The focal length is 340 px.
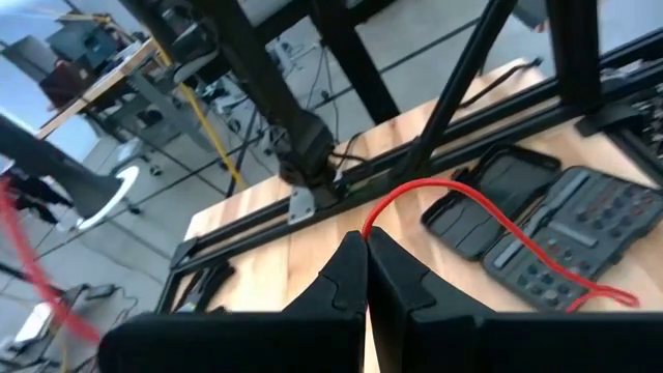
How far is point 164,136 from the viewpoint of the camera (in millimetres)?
3290

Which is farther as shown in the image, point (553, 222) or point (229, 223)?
point (229, 223)

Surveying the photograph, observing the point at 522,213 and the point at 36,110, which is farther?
the point at 36,110

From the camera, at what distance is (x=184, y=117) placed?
2.70m

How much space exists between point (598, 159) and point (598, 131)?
0.04 metres

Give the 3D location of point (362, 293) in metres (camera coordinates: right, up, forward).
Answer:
(0.005, -0.020, 0.065)

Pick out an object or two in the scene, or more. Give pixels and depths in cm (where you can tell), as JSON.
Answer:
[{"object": "red cord", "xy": [365, 228]}, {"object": "black open case", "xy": [539, 224], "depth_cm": 34.3}]

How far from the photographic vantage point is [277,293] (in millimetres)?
508

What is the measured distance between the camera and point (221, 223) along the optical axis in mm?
719

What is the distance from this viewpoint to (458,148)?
1.577 ft

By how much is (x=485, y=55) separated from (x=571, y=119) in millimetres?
159

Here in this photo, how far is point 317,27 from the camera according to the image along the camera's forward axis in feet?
2.50

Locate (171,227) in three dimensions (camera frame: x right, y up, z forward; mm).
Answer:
(-1320, -304, 2709)

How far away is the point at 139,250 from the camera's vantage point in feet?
9.11

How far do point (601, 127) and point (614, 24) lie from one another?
1.62 metres

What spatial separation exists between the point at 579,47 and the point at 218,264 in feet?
2.03

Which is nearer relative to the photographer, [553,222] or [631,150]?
[553,222]

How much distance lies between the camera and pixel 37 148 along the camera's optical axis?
1.51 metres
